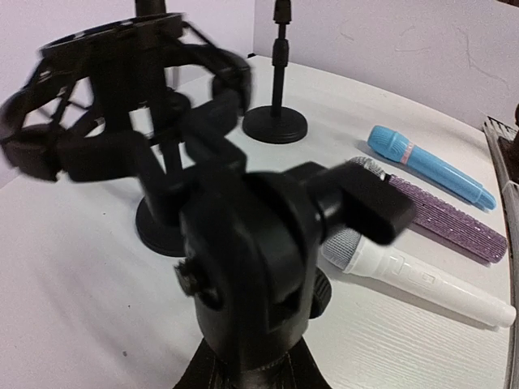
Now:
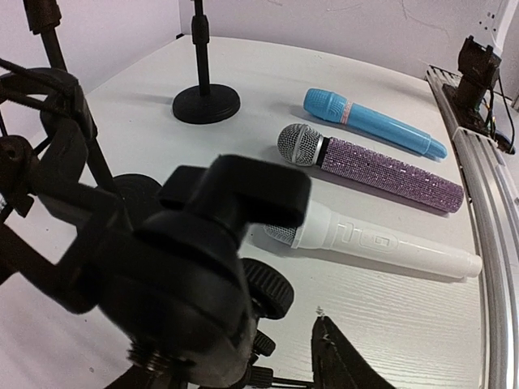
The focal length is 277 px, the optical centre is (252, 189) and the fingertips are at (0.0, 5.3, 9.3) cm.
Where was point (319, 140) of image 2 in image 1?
[381, 175]
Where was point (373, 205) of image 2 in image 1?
[423, 245]
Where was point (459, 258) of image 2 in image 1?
[495, 305]
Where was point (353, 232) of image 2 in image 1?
[403, 265]
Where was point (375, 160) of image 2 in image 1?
[430, 201]
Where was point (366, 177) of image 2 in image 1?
[419, 216]
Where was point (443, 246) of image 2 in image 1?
[482, 293]
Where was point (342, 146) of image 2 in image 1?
[402, 184]
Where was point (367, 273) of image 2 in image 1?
[409, 308]
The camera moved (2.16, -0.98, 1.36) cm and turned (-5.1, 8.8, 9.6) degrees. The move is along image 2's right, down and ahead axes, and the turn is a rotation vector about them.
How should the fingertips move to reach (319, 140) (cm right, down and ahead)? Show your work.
Match in image 1: (381, 175)
Lens distortion: too large to triangulate
Depth ~ 30.7 cm
Right of the camera ~ 7.8 cm
Down from the camera ~ -5.6 cm
Offset = (right, down, depth) - fingertips = (7.8, -5.6, 30.7) - (0.0, 5.3, 9.3) = (7.8, -10.9, 21.4) cm
Between the fingers? no
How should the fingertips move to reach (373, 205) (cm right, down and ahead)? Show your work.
Match in image 1: (423, 245)
Lens distortion: too large to triangulate
Depth ~ 29.6 cm
Right of the camera ~ 13.9 cm
Down from the camera ~ 1.8 cm
Offset = (right, down, depth) - fingertips = (13.9, 1.8, 29.6) - (0.0, 5.3, 9.3) = (13.9, -3.5, 20.3) cm
Between the fingers? no
